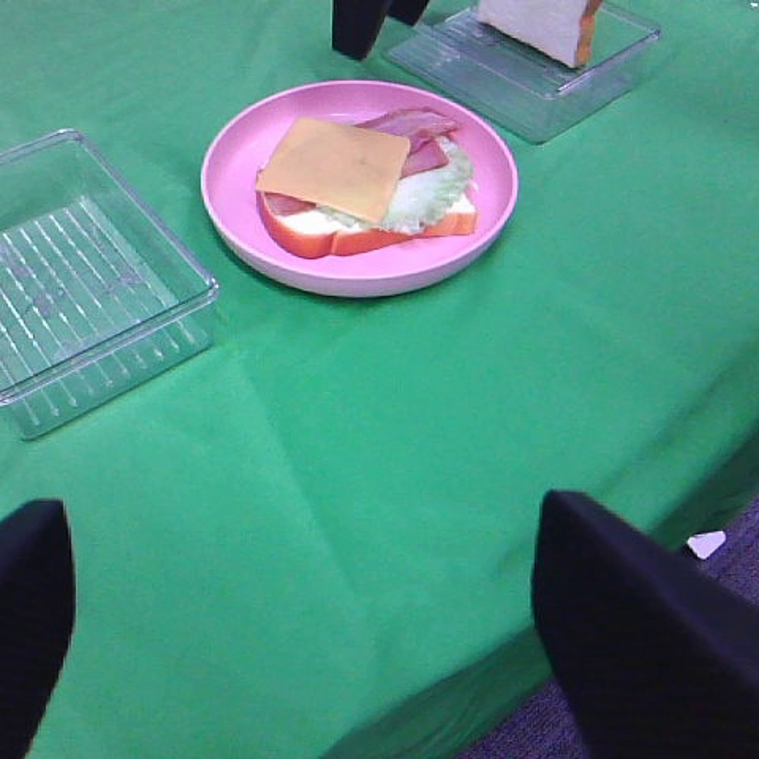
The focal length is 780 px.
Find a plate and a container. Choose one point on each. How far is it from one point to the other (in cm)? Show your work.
Plate: at (404, 268), depth ≈ 49.6 cm
Container: at (67, 293), depth ≈ 49.7 cm
Difference across the image ≈ 21.5 cm
Depth difference = 49.7 - 49.6 = 0.1 cm
Straight-line distance = √(difference across the image² + depth difference²) = √(21.5² + 0.1²) = 21.5 cm
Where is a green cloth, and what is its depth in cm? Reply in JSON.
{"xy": [301, 509], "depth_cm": 39.6}
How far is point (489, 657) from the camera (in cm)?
35.8
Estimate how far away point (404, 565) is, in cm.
37.7
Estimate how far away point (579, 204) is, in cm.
54.4
